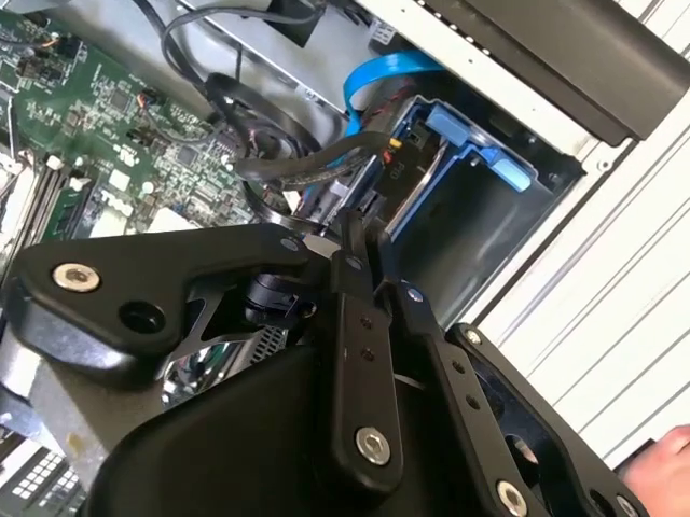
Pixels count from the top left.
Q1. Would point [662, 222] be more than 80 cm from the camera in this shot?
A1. No

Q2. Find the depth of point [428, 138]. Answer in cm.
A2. 17.3 cm

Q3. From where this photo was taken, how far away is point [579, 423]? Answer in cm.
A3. 38.3 cm

